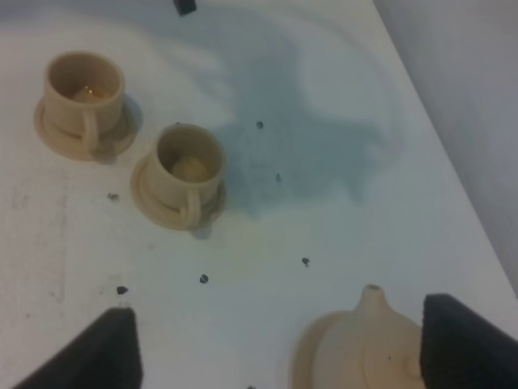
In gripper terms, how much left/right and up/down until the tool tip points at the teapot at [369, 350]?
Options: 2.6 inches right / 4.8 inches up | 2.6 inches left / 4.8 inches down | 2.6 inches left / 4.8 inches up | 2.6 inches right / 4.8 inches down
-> 2.6 inches right / 4.8 inches down
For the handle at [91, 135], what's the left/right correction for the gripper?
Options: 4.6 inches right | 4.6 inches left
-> 4.6 inches left
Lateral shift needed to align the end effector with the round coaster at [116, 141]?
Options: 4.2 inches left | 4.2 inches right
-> 4.2 inches left
